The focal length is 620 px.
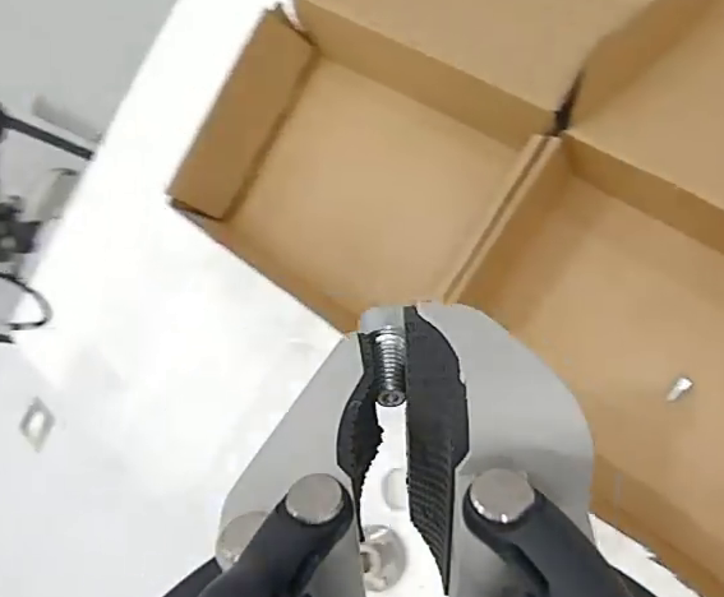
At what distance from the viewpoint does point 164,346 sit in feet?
2.304

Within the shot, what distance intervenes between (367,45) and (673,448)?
1.449 feet

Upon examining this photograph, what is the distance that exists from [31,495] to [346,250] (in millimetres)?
2019

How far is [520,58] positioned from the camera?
0.496 metres

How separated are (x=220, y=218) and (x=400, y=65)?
9.61 inches

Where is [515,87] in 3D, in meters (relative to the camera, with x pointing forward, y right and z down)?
(0.474, 0.112, -0.161)

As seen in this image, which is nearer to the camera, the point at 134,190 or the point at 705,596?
the point at 705,596

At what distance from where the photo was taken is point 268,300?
2.077 feet

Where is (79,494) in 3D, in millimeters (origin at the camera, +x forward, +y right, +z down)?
(2012, -913, 632)

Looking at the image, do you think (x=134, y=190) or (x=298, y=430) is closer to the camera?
(x=298, y=430)

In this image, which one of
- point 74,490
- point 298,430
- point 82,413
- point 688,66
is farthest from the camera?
point 74,490

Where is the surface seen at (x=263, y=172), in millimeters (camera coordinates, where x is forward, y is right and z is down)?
(666, -108, -126)

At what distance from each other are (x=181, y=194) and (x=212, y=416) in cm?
22.5

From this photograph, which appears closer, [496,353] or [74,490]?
[496,353]

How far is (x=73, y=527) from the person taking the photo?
1988mm

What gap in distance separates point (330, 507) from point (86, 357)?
29.86 inches

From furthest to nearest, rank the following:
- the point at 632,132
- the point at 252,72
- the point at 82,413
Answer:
the point at 82,413 > the point at 252,72 > the point at 632,132

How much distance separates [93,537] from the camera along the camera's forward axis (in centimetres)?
192.5

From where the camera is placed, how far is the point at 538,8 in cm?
55.3

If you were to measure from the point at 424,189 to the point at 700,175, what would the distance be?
24.8 cm

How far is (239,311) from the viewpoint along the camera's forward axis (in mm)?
651

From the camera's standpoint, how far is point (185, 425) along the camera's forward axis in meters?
0.666

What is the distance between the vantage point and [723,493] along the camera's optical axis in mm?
393
